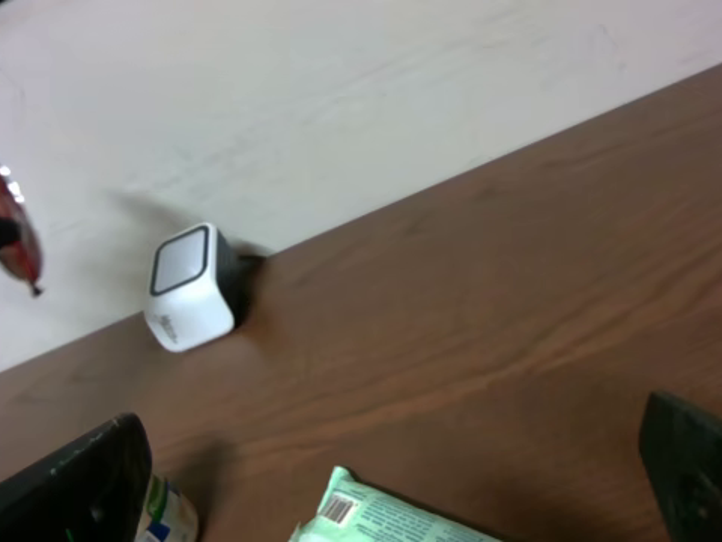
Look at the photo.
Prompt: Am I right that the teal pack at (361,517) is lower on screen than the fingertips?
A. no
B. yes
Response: B

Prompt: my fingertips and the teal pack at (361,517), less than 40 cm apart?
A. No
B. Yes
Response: B

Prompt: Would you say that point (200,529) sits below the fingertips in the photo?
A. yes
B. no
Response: A

